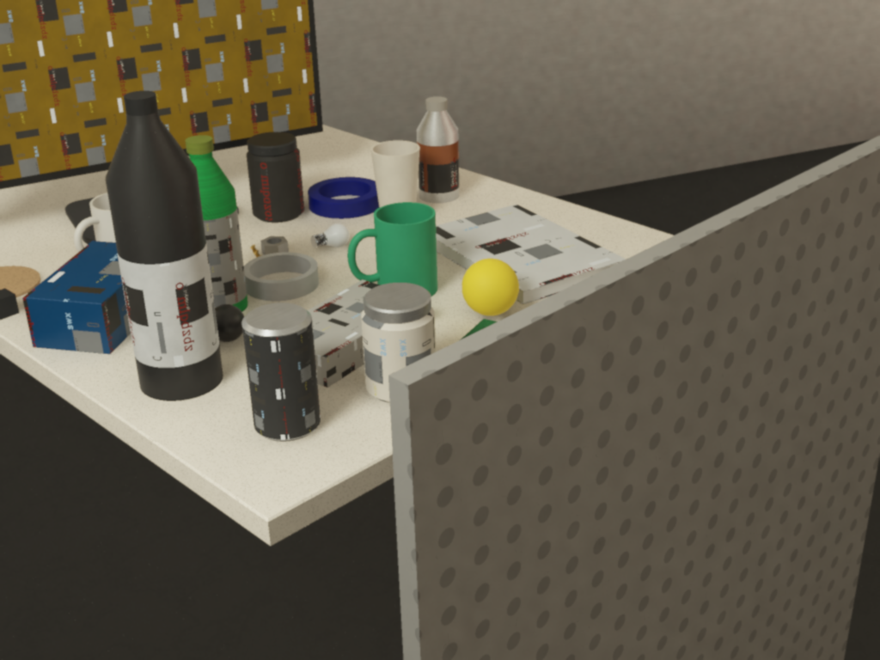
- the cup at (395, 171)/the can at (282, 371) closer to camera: the can
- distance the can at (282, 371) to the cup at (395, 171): 0.54 m
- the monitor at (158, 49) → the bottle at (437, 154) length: 0.41 m
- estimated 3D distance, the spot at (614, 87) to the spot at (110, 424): 3.28 m
